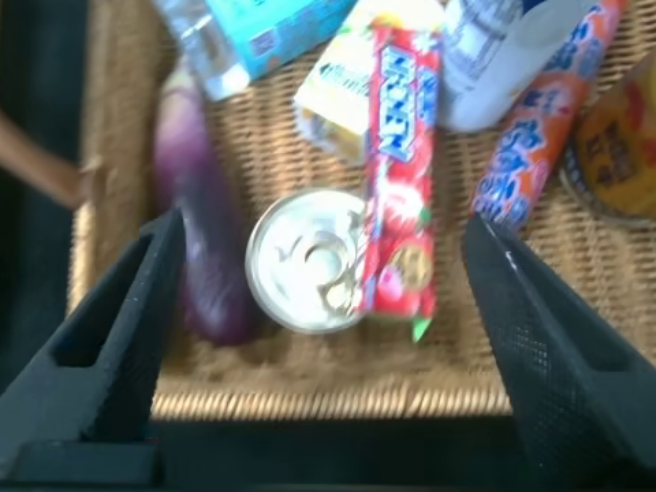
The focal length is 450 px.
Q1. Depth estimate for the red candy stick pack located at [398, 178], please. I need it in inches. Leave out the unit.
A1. 7.2

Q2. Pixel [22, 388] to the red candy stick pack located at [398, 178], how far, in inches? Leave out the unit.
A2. 5.9

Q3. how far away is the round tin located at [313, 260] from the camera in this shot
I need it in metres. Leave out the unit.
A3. 0.206

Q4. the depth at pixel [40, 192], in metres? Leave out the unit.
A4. 0.259

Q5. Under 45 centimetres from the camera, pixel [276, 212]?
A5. Yes.

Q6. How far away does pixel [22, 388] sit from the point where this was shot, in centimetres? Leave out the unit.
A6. 6.7

